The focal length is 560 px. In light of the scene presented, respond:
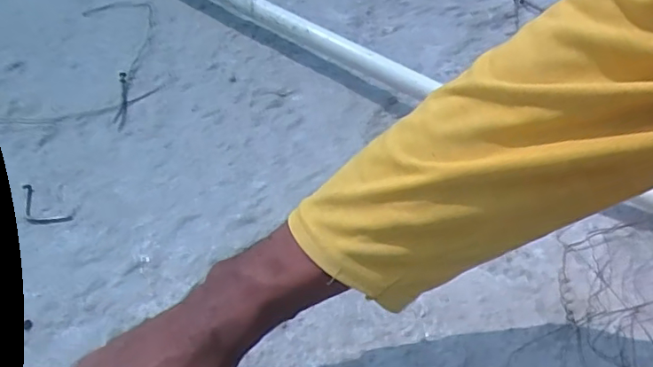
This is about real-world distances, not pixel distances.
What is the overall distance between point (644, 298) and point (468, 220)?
29.7 cm

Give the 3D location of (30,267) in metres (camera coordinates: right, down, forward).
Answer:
(-0.250, 0.071, 0.470)

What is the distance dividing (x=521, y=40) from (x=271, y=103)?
0.375 meters

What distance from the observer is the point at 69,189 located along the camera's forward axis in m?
0.522

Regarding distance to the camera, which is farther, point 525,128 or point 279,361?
point 279,361

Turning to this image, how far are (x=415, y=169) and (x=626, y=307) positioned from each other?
30.8 cm

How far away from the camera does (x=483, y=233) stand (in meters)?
0.292

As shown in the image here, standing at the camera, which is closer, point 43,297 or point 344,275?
point 344,275

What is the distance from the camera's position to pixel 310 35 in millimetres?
628

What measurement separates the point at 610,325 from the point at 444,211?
271mm

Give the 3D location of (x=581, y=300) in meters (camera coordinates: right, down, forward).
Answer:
(0.217, 0.100, 0.473)

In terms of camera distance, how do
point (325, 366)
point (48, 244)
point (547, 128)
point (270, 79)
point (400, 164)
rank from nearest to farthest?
point (547, 128)
point (400, 164)
point (325, 366)
point (48, 244)
point (270, 79)

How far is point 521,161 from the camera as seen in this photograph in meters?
0.262

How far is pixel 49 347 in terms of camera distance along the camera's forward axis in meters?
0.432

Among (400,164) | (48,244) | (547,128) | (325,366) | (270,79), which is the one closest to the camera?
(547,128)

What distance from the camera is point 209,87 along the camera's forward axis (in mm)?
625

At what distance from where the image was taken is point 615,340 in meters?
0.451

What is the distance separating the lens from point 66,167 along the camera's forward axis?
53.6cm

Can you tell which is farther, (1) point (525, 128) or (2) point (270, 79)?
(2) point (270, 79)

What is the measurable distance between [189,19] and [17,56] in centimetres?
20.3

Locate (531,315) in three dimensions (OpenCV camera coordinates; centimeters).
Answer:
(17.2, 11.0, 46.4)

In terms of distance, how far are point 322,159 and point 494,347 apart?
0.240 meters

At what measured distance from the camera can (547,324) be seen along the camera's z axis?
1.507 ft
